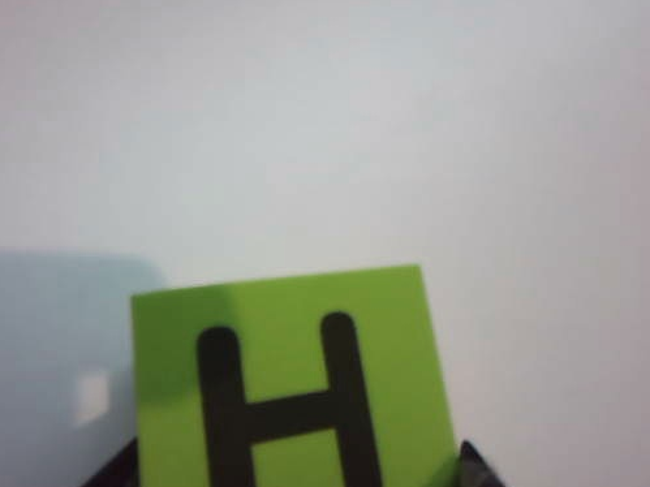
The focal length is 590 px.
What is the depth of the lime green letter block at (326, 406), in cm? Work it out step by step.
True size ≈ 4.7 cm
Endpoints: (139, 416), (444, 400)
Apparent size = √((444 - 139)² + (416 - 400)²) = 305 px
Depth = focal length · true size / apparent size = 590 · 4.7 / 305 = 9.1 cm
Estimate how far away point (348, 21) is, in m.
0.18
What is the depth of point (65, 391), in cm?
13.2
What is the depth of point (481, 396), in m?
0.15
